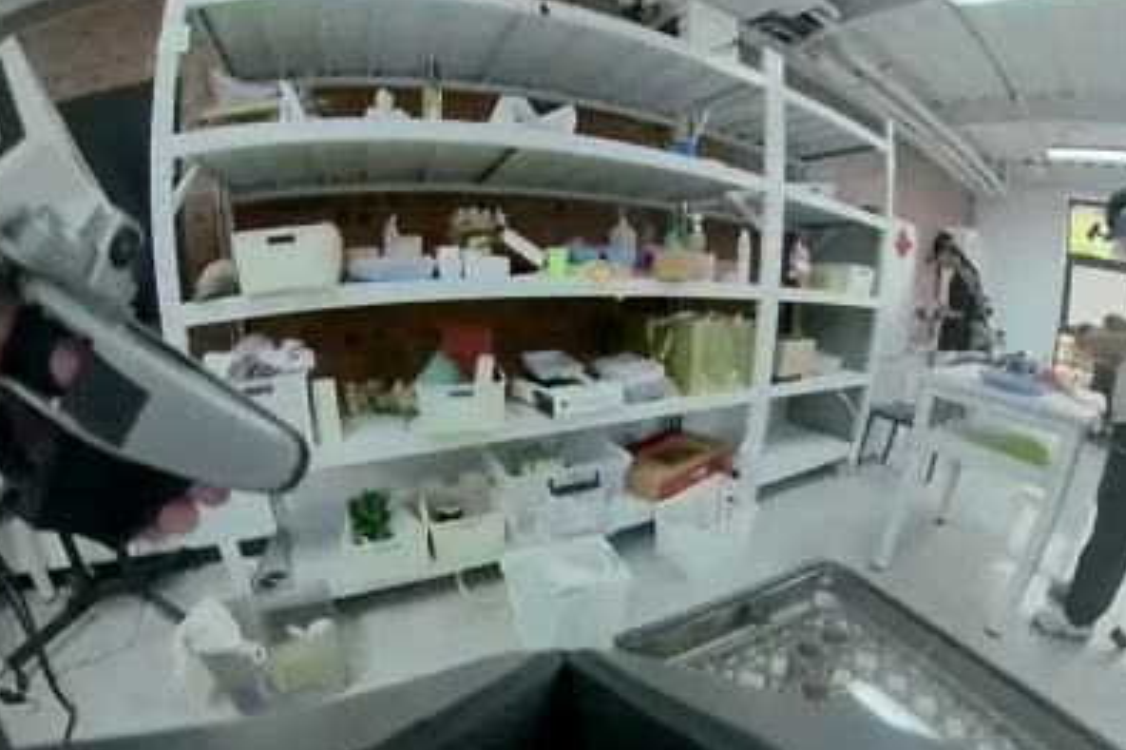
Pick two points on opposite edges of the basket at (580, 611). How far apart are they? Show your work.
Real span ≈ 33.7 cm
Edge pixels: (512, 606), (628, 586)
Span in pixels = √((628 − 512)² + (606 − 586)²) = 118 px
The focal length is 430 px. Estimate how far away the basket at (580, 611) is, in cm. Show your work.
Distance from the camera = focal length × real span / span in pixels = 430 × 33.7 / 118 = 122.8 cm
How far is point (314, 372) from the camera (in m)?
1.552
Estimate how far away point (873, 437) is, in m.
2.484
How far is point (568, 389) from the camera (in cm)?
133.6
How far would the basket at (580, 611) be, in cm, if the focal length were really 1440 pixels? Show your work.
Distance from the camera = focal length × real span / span in pixels = 1440 × 33.7 / 118 = 411.3 cm
